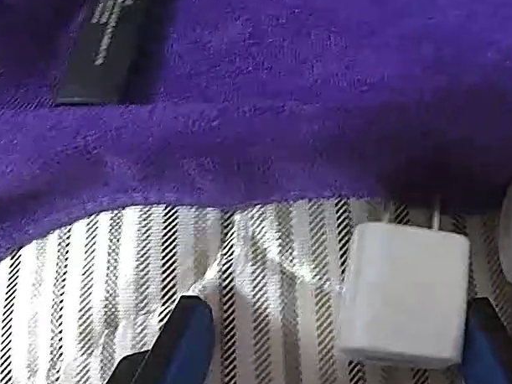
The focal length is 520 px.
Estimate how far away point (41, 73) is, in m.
0.139
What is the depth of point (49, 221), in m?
0.128
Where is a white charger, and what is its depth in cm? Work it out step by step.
Position in the image: (404, 295)
Endpoints: (397, 365), (411, 226)
Size in pixels = √((411 - 397)² + (365 - 226)²) = 140 px
Physical size ≈ 3.0 cm
Distance = focal length × physical size / size in pixels = 520 × 3.0 / 140 = 11.1 cm
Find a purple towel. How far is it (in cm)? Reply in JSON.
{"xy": [417, 3], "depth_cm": 16.9}
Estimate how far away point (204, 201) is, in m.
0.131
